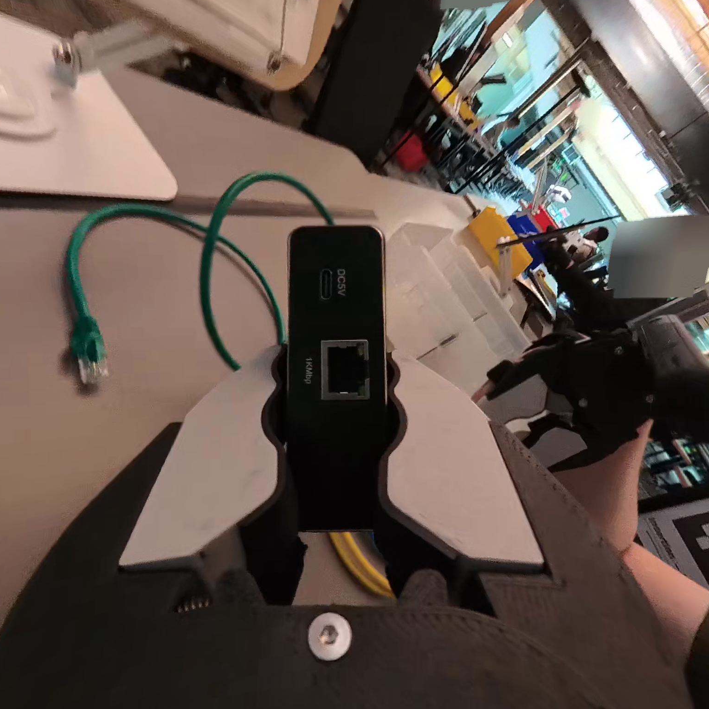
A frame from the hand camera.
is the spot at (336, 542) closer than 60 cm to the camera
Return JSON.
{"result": true}
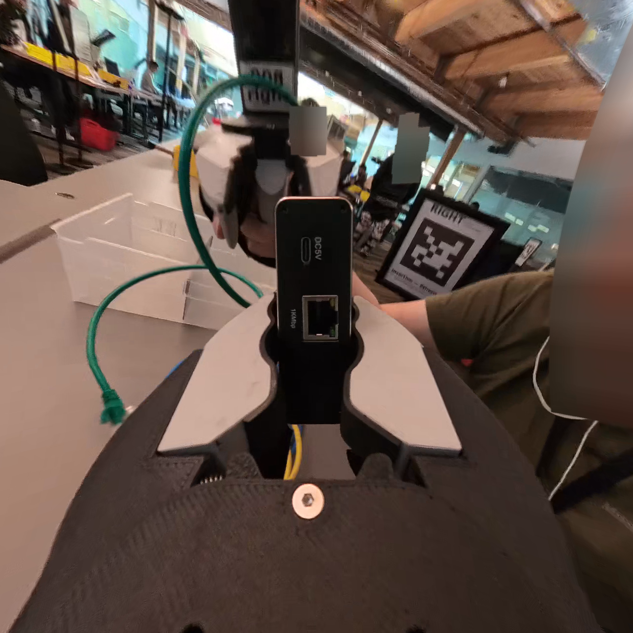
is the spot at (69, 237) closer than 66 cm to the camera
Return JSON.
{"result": true}
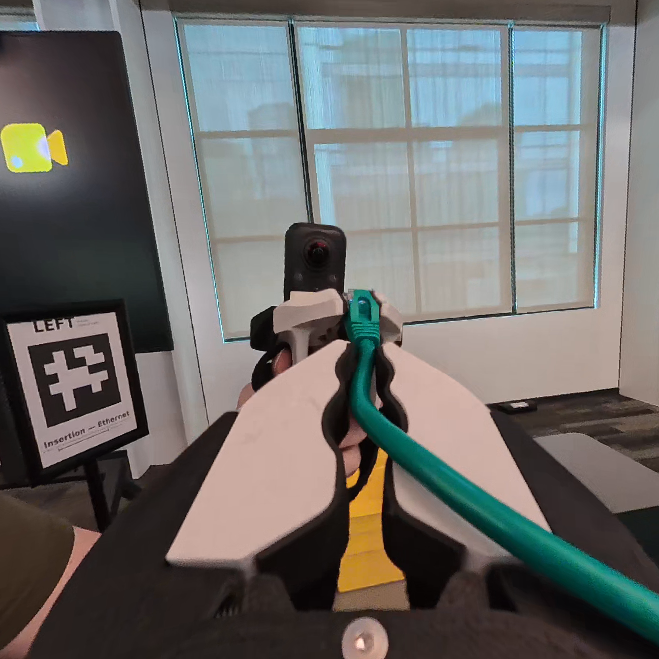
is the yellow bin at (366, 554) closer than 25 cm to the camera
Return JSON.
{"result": false}
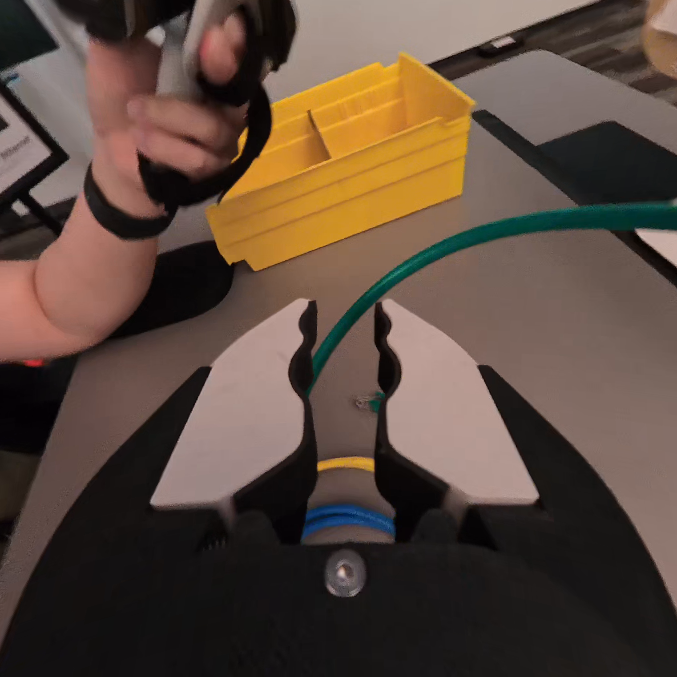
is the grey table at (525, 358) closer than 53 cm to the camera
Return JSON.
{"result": true}
